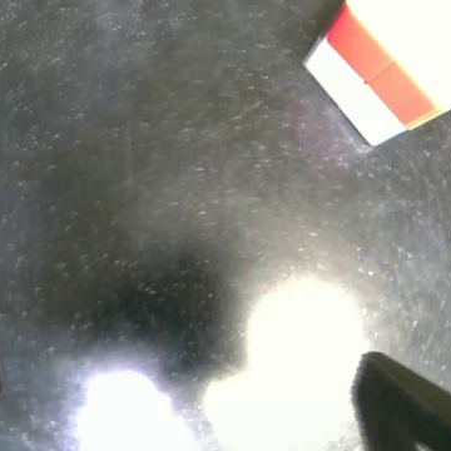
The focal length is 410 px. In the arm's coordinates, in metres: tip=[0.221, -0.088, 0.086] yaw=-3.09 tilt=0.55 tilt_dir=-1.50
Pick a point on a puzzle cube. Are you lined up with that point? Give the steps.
Puzzle cube: pixel (435, 57)
Spot straight below the gripper: (180, 307)
Gap right in the picture ~ 0.087 m
Gap up in the picture ~ 0.095 m
Picture right, in the arm's axes = (cos(yaw), sin(yaw)) = (cos(-3.09), sin(-3.09)) = (-0.999, -0.052)
Picture up, in the arm's axes = (-sin(yaw), cos(yaw)) = (0.052, -0.999)
Move = gap right * picture right + gap up * picture up = 0.087 * (-0.999, -0.052) + 0.095 * (0.052, -0.999) = (-0.082, -0.099) m
New position = tip + move = (0.221, -0.088) + (-0.082, -0.099) = (0.139, -0.187) m
Distance to move = sqrt((-0.082)**2 + (-0.099)**2) = 0.129 m
Lined up (within 0.02 m)? 0.129 >= 0.02, so no
